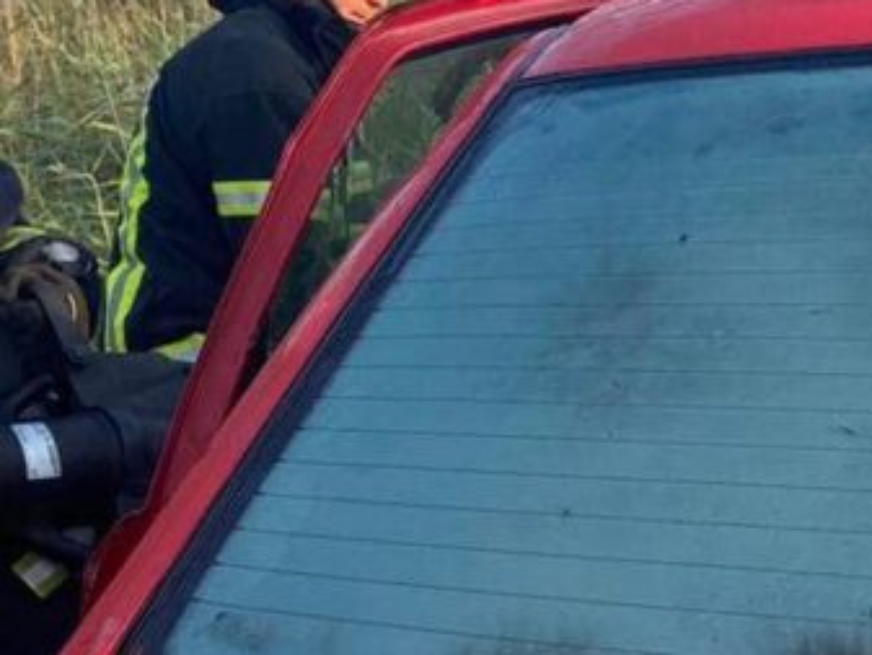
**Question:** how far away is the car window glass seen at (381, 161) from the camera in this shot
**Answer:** 9.8 ft

